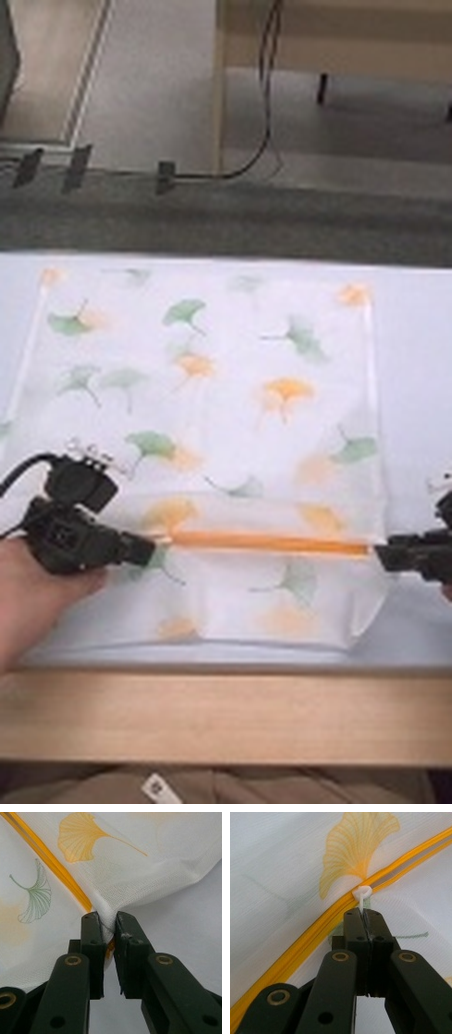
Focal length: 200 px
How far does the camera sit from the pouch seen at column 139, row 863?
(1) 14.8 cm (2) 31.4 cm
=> (1)
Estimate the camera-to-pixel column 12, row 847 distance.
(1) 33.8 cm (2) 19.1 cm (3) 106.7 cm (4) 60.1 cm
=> (2)
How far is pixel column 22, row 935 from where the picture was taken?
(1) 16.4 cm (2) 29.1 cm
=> (1)
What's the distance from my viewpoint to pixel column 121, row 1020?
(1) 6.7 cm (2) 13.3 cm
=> (2)
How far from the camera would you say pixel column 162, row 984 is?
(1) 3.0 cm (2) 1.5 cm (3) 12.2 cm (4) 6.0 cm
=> (4)
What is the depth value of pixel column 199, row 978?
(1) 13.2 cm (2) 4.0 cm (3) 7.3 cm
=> (1)
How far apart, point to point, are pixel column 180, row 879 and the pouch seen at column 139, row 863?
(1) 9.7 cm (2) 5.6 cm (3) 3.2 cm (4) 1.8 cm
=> (3)
